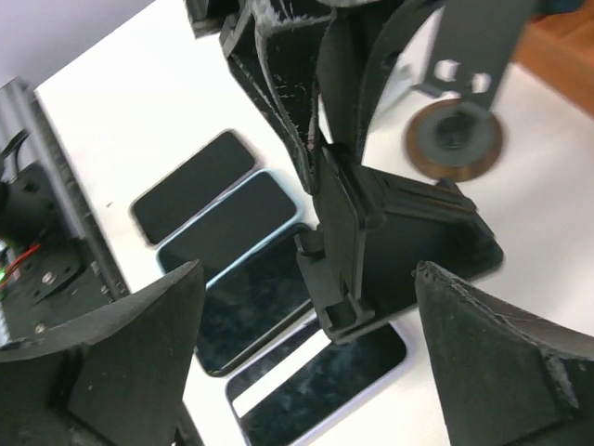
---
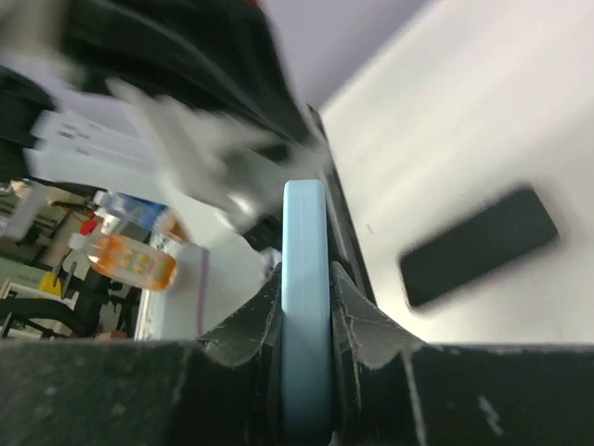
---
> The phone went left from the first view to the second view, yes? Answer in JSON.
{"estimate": "no"}
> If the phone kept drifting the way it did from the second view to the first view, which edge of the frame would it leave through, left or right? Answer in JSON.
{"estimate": "left"}
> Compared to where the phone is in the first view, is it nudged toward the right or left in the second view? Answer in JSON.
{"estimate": "right"}
